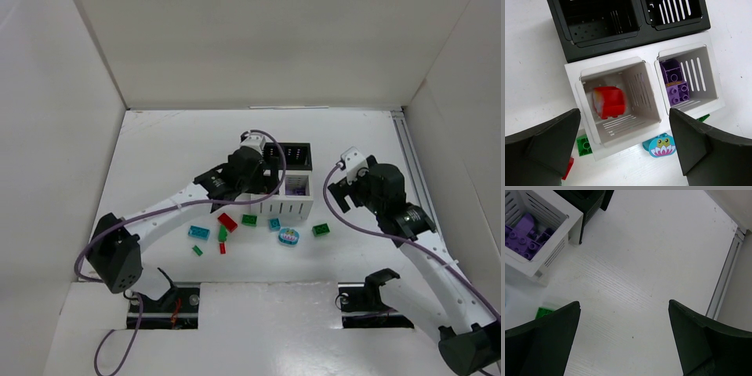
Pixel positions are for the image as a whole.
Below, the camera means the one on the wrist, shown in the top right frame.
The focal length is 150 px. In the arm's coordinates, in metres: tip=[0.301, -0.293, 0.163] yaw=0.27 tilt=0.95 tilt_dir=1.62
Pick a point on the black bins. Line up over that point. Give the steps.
Black bins: pixel (601, 23)
Spot straight below the gripper: (604, 105)
Offset right in the picture ≈ -0.007 m
Offset up in the picture ≈ 0.148 m
Picture right, in the arm's axes = (cos(yaw), sin(yaw)) = (cos(0.27), sin(0.27)) = (0.964, 0.267)
Picture up, in the arm's axes = (-sin(yaw), cos(yaw)) = (-0.267, 0.964)
Move = offset right × picture right + offset up × picture up = -0.007 × (0.964, 0.267) + 0.148 × (-0.267, 0.964) = (-0.046, 0.141) m
Target = tip + move = (0.301, -0.293) + (-0.046, 0.141) = (0.255, -0.152) m
Distance to move = √((-0.046)² + 0.141²) = 0.148 m
Lined up before the move (within 0.02 m)? 0.148 ≥ 0.02, so no
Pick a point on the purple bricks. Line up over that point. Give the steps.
Purple bricks: pixel (675, 83)
Spot straight below the gripper: (604, 105)
Offset right in the picture ≈ 0.103 m
Offset up in the picture ≈ 0.038 m
Picture right, in the arm's axes = (cos(yaw), sin(yaw)) = (cos(0.27), sin(0.27)) = (0.964, 0.267)
Picture up, in the arm's axes = (-sin(yaw), cos(yaw)) = (-0.267, 0.964)
Move = offset right × picture right + offset up × picture up = 0.103 × (0.964, 0.267) + 0.038 × (-0.267, 0.964) = (0.089, 0.064) m
Target = tip + move = (0.301, -0.293) + (0.089, 0.064) = (0.390, -0.229) m
Distance to move = √(0.089² + 0.064²) = 0.110 m
Lined up before the move (within 0.02 m)? 0.110 ≥ 0.02, so no
